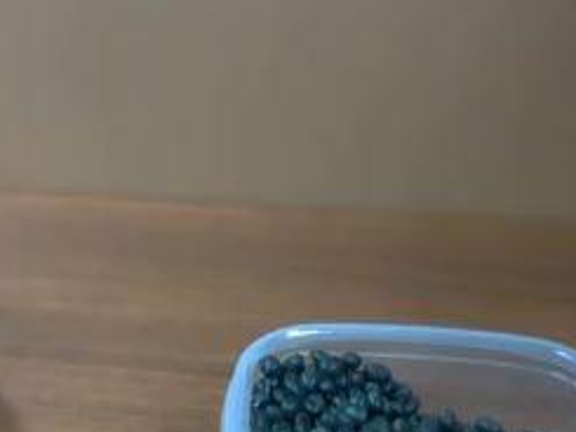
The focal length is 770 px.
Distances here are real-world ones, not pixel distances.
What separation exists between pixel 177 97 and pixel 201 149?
0.05m

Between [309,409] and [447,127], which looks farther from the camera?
[447,127]

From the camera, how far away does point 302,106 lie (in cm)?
60.3

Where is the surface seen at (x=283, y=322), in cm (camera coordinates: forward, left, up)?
(47.7, 0.4, -6.7)

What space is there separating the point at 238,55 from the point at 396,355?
0.32 m

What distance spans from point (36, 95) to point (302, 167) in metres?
0.22

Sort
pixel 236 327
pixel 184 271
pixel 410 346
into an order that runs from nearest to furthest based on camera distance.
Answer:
pixel 410 346
pixel 236 327
pixel 184 271

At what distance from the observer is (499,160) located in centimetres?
62.4

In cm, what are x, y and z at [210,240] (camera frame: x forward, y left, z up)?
(56.9, 5.9, -1.9)

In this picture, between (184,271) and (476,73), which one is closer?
(184,271)

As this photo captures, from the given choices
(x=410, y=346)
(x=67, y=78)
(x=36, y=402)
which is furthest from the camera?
(x=67, y=78)

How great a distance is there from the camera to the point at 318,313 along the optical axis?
49.2 cm

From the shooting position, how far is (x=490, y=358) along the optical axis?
34.3 centimetres

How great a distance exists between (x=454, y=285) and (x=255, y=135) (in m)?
0.19

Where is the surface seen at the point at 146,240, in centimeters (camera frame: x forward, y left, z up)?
(56.1, 10.6, -1.9)

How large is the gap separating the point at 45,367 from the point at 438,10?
1.227 ft

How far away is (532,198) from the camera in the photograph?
0.64 m

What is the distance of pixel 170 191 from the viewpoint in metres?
0.63

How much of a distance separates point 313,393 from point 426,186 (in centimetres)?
35.3

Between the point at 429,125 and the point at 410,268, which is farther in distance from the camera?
the point at 429,125

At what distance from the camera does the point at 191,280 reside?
1.692 feet

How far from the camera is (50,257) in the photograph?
52.7 centimetres

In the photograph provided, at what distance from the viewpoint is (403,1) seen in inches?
22.46
